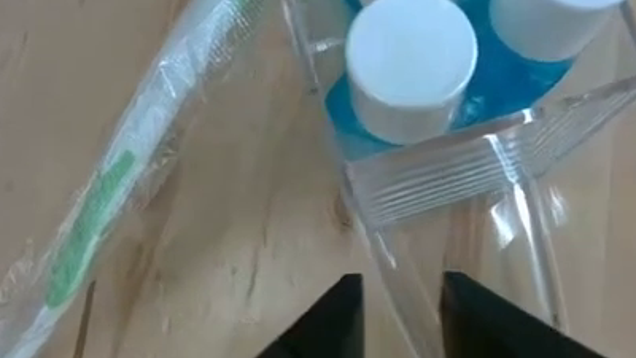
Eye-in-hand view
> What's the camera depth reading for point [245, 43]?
The estimated depth of point [245, 43] from the camera is 19.7 cm.
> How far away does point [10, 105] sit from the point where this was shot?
The camera is separated from point [10, 105] by 20.1 cm.
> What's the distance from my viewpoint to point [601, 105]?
The distance from the camera to point [601, 105] is 17.6 cm.
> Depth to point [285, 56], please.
Point [285, 56] sits 19.5 cm from the camera.
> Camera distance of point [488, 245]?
Looking through the camera, point [488, 245] is about 17.1 cm away.
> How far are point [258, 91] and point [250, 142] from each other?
The straight-line distance between point [258, 91] and point [250, 142] is 1.9 cm.
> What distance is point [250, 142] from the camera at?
Measured from the camera, point [250, 142] is 18.8 cm away.
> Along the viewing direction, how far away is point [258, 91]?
From the viewpoint of this photo, point [258, 91] is 19.2 cm away.
